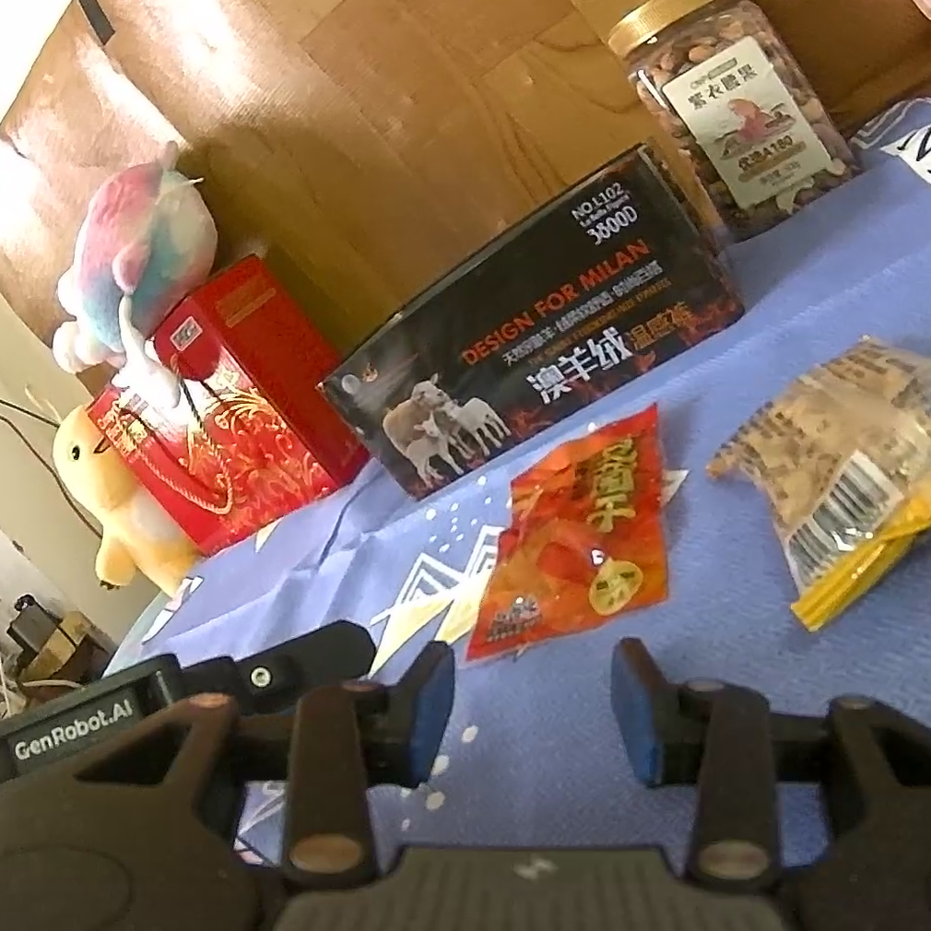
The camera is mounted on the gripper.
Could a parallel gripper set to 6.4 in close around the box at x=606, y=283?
Yes.
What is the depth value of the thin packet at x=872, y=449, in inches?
5.0 in.
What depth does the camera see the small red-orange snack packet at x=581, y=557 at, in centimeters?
20.9 cm.
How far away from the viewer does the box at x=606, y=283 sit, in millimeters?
287 mm.
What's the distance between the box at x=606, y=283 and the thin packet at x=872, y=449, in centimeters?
18.3 cm.
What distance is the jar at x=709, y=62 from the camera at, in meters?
0.320 m.
